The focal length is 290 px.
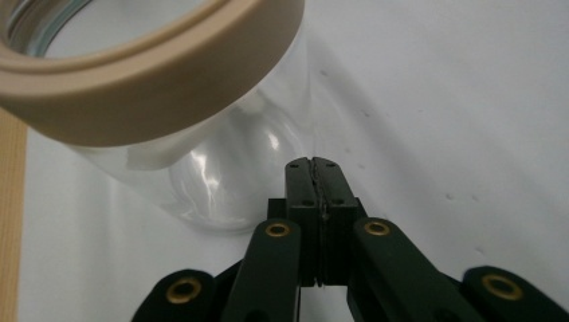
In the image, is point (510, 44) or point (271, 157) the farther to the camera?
point (510, 44)

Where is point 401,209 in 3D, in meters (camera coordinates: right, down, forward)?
(0.050, 0.021, 0.124)

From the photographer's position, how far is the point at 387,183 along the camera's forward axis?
0.130 meters

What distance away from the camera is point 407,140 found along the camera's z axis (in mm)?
139

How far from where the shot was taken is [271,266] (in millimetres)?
58

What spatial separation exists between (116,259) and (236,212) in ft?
0.208

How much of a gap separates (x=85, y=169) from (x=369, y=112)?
15.5 cm

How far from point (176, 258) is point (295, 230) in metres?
0.082

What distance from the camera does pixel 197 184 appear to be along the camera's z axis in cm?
13.0

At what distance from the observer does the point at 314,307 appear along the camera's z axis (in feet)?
0.345

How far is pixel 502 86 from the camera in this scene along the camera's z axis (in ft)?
0.476

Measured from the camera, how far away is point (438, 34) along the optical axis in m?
0.167

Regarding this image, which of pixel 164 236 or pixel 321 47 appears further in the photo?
pixel 321 47

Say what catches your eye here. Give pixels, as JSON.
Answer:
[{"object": "tan ring", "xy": [167, 86]}]

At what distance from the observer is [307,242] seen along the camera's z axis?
0.076m

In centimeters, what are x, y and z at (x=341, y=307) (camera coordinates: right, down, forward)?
(2.1, 5.4, 10.7)

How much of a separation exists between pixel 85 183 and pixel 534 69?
9.46 inches

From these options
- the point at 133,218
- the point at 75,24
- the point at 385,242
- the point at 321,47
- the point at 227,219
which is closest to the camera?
the point at 385,242
